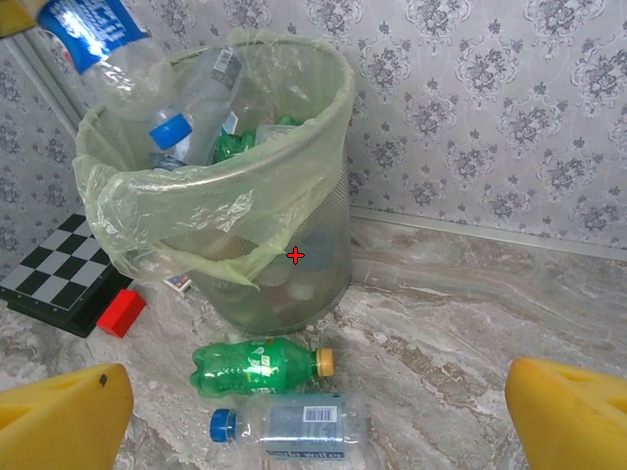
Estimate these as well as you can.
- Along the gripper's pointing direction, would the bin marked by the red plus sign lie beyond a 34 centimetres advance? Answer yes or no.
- No.
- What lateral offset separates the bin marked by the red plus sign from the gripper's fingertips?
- Left 1.9 centimetres.
